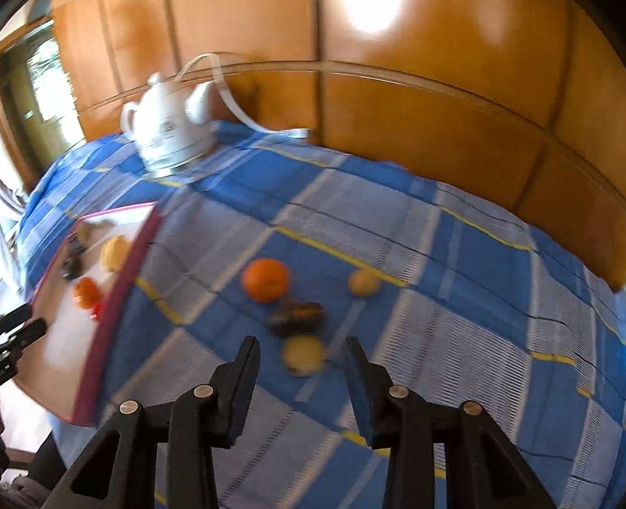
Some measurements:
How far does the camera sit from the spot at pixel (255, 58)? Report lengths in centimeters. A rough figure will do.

38 centimeters

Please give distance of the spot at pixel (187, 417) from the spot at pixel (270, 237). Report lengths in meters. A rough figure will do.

0.25 meters

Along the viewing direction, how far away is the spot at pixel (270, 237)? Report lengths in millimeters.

298 millimeters

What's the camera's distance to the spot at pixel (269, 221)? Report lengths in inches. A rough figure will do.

12 inches

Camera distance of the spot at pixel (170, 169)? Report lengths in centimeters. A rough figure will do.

41 centimeters

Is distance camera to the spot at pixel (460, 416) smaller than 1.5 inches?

No

